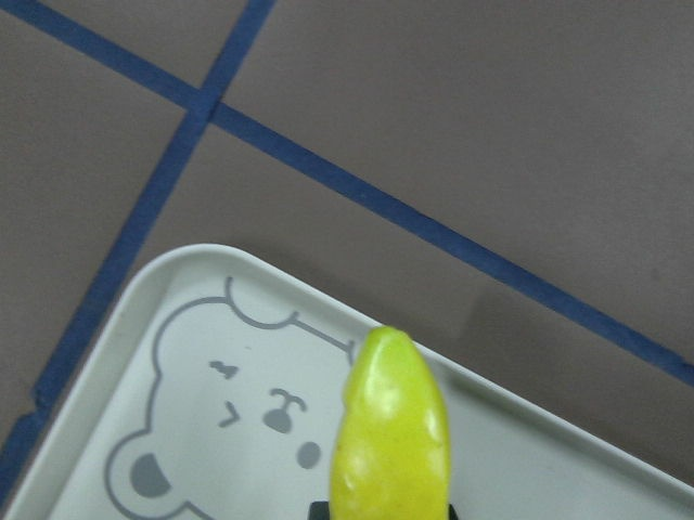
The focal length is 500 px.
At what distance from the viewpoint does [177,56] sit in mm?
206

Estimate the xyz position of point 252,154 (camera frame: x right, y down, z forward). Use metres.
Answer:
(-0.039, -0.045, 0.207)

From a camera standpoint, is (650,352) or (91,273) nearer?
(91,273)

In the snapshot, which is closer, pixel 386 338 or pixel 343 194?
pixel 386 338

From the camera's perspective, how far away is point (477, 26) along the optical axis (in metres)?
0.222

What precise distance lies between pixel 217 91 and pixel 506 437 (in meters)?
0.187

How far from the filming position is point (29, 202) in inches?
7.71

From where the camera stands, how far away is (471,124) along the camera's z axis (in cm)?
21.9

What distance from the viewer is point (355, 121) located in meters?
0.213

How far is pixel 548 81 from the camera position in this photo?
22.5cm

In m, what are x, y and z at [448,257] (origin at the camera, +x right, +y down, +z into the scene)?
(0.043, -0.002, 0.215)

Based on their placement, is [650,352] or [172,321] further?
[650,352]

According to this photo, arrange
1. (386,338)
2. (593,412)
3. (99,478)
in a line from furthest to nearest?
(593,412), (99,478), (386,338)

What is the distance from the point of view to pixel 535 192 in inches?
8.70

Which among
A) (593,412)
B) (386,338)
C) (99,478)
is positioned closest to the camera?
(386,338)

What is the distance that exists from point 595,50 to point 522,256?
10.1cm

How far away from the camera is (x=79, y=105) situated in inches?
7.87

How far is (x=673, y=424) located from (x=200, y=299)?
0.212 metres

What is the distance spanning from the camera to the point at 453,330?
213 mm

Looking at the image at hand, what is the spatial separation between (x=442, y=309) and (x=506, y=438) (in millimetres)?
60

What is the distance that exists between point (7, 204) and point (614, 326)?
25.6 cm

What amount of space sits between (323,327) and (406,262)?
44 mm

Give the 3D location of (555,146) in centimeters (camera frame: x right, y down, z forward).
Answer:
(9.2, -5.1, 22.3)
